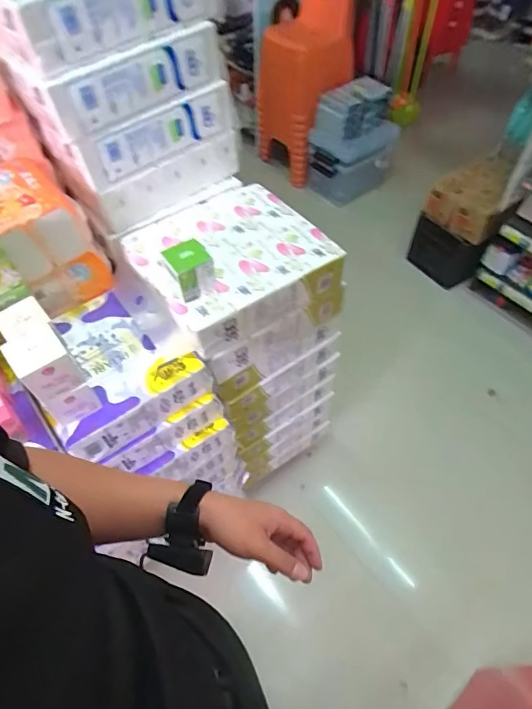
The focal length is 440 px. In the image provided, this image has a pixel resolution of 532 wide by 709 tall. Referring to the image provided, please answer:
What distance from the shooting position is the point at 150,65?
77.5 cm

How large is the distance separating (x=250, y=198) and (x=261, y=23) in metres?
1.55

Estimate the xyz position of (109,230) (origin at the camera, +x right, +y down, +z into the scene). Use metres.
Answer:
(-0.311, -0.240, 0.911)

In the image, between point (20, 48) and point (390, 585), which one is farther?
point (390, 585)

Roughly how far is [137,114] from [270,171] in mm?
1749

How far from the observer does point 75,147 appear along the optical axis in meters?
0.79

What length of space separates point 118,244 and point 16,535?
0.73 metres

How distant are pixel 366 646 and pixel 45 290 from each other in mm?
1785

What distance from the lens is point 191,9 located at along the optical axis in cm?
75.8

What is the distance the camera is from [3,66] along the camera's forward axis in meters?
0.77

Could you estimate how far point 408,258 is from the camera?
2.07m

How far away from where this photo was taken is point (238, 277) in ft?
2.75

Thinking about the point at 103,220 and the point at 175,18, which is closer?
the point at 175,18

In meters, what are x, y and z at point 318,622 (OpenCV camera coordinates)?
(0.231, 1.183, 1.815)

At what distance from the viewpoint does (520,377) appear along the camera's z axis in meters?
1.98

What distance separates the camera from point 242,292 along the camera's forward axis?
819 mm

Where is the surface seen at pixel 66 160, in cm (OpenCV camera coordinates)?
(-36.6, -35.0, 85.4)

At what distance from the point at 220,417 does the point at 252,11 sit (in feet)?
6.62

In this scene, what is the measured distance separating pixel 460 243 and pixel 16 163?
169.6cm

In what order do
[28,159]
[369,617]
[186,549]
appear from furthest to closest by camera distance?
[369,617], [28,159], [186,549]

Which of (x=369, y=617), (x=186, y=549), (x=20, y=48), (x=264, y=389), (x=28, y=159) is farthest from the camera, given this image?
(x=369, y=617)

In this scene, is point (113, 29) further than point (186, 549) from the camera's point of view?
Yes

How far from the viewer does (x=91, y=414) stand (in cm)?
73.8
